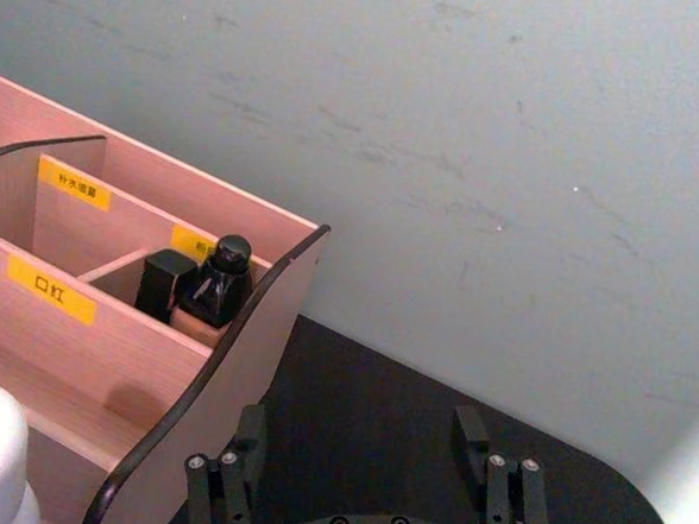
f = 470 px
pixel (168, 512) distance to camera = 22.4 cm
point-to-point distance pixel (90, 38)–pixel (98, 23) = 1.6 cm
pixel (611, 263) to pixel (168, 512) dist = 35.7 cm
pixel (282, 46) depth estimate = 38.5 cm
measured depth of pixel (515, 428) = 41.9 cm
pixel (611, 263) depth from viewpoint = 37.7 cm
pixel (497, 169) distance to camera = 37.4 cm
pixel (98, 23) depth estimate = 41.9 cm
